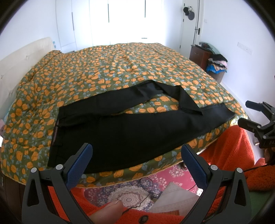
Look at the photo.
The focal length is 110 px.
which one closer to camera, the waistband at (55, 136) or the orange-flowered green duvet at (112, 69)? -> waistband
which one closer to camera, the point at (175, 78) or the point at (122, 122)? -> point at (122, 122)
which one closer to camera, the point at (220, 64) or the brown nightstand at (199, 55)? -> point at (220, 64)
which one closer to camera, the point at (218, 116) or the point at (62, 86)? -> point at (218, 116)
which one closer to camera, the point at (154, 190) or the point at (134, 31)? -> point at (154, 190)
